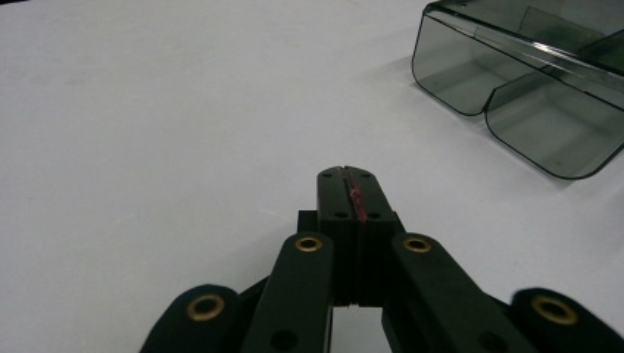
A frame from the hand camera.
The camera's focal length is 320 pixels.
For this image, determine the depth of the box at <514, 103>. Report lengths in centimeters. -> 17.0 cm from the camera.
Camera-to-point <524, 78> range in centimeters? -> The depth is 16.0 cm.
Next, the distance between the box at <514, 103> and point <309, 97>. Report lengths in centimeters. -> Somewhere around 11.8 cm.
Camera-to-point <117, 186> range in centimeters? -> Roughly 15.9 cm.
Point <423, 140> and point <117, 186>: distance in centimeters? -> 16.6 cm
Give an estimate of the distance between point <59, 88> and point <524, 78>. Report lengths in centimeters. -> Somewhere around 28.3 cm.
